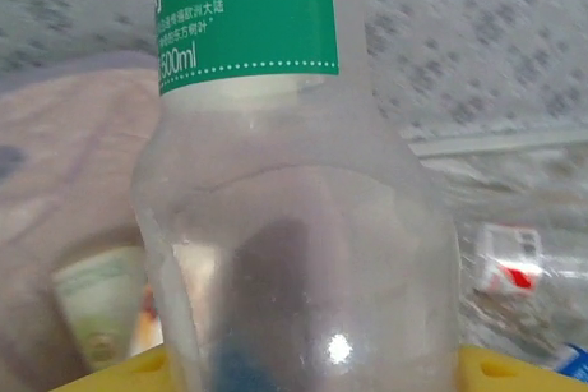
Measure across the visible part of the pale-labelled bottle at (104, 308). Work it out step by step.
True size ≈ 6.0 cm
Opposite edges: (68, 324), (143, 291)
Apparent size = sqrt((143 - 68)^2 + (324 - 291)^2) = 82 px
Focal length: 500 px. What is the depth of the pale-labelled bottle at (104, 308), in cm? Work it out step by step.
Depth = focal length * true size / apparent size = 500 * 6.0 / 82 = 36.6 cm
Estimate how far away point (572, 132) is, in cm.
62.0
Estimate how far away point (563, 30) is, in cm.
50.1
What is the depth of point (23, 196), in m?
0.33
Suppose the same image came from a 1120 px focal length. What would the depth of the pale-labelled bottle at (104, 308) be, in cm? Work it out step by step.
Depth = focal length * true size / apparent size = 1120 * 6.0 / 82 = 82.0 cm
